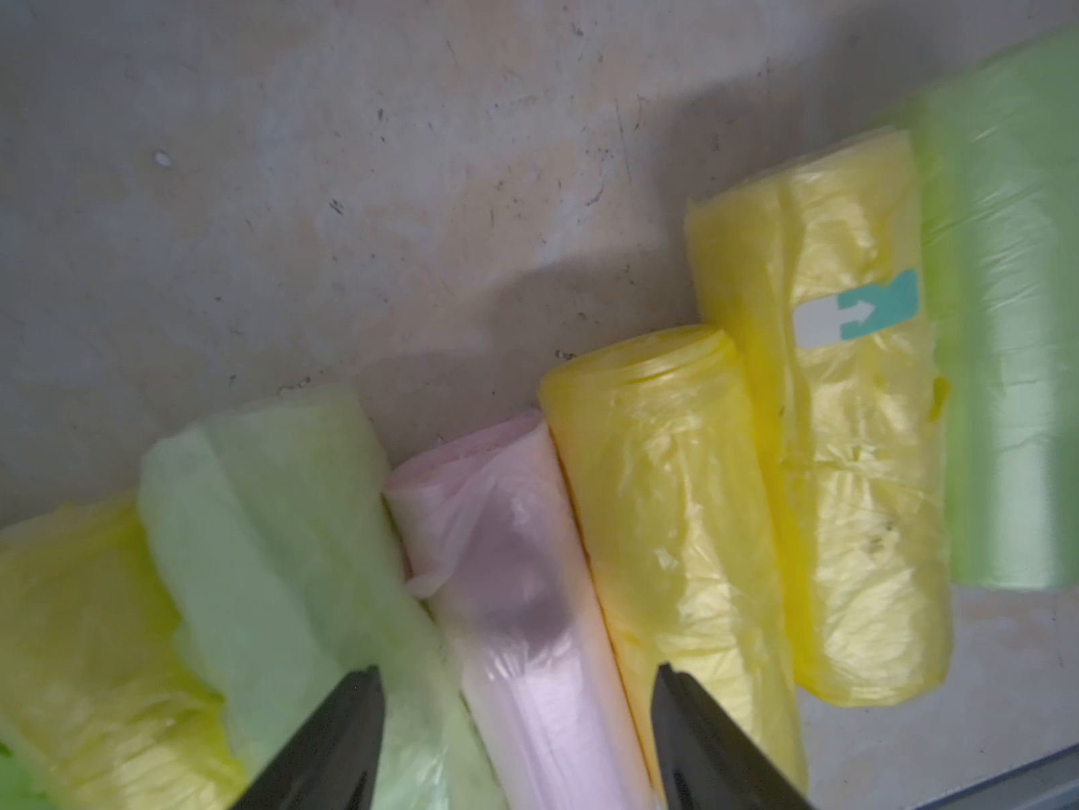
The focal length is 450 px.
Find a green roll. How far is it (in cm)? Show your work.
Position in the image: (1004, 127)
Endpoints: (989, 587), (990, 60)
Span in the image = √((990 − 989)² + (587 − 60)²) = 527 px
Real span ≈ 12.3 cm
Distance = focal length × real span ÷ span in the image = 450 × 12.3 ÷ 527 = 10.5 cm
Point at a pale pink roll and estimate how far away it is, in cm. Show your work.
Position in the image: (478, 501)
Endpoints: (453, 649), (598, 607)
Span in the image = √((598 − 453)² + (649 − 607)²) = 151 px
Real span ≈ 3.8 cm
Distance = focal length × real span ÷ span in the image = 450 × 3.8 ÷ 151 = 11.3 cm
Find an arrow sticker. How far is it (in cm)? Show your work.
Position in the image: (833, 318)
Endpoints: (795, 331), (919, 292)
Span in the image = √((919 − 795)² + (331 − 292)²) = 130 px
Real span ≈ 2.9 cm
Distance = focal length × real span ÷ span in the image = 450 × 2.9 ÷ 130 = 10.0 cm
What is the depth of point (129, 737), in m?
0.099
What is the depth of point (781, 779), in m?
0.064
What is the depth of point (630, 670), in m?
0.121
